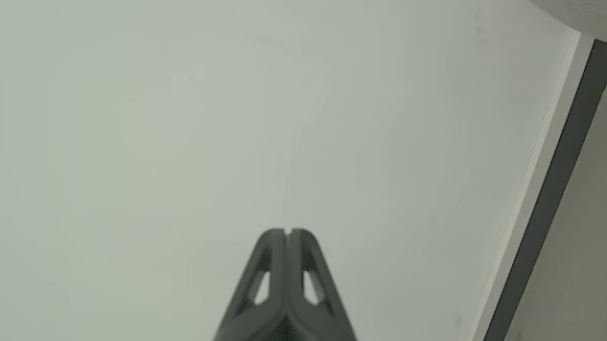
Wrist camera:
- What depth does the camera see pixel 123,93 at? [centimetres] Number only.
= 61.6
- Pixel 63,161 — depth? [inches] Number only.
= 25.3
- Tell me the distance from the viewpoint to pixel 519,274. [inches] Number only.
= 30.4
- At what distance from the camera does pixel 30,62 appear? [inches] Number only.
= 23.3
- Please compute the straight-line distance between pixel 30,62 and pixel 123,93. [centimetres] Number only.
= 11.7
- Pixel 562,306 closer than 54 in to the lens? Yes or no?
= Yes.
